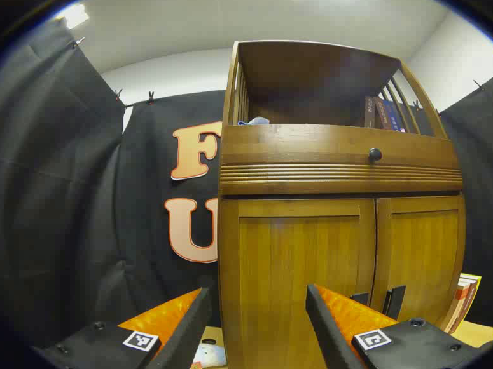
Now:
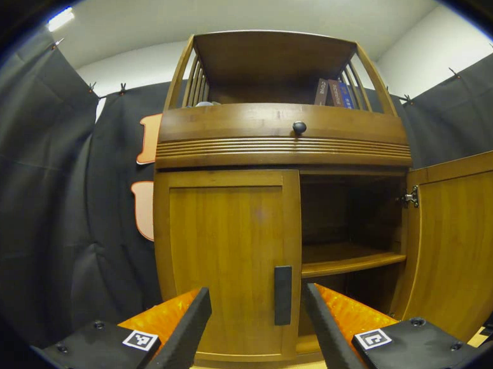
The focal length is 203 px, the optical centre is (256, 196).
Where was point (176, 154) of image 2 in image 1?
[246, 179]
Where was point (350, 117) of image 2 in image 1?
[413, 143]
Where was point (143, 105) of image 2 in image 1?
[174, 116]
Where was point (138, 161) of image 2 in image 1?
[173, 176]
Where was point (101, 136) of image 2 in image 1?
[129, 147]
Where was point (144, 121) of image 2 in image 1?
[177, 133]
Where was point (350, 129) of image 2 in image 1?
[414, 155]
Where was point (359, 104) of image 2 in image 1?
[405, 123]
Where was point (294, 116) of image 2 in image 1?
[365, 141]
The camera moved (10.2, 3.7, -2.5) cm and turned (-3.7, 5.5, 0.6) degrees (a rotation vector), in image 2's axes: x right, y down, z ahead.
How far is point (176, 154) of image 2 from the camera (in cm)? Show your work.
In image 1: (246, 179)
Lens distortion: too large to triangulate
Depth by eye ≈ 35.9 cm
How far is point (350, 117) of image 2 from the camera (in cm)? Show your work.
In image 1: (413, 143)
Lens distortion: too large to triangulate
Depth by eye ≈ 37.8 cm
